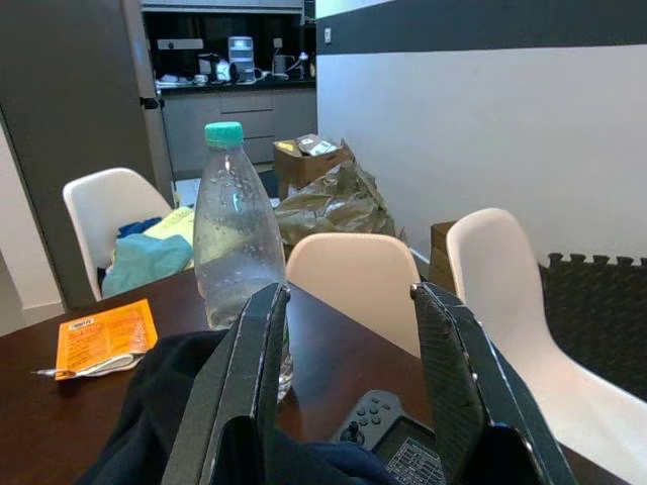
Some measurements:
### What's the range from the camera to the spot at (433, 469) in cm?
33.3 centimetres

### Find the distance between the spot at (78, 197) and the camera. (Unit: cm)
100.5 centimetres

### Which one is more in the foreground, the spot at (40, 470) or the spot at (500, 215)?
the spot at (40, 470)

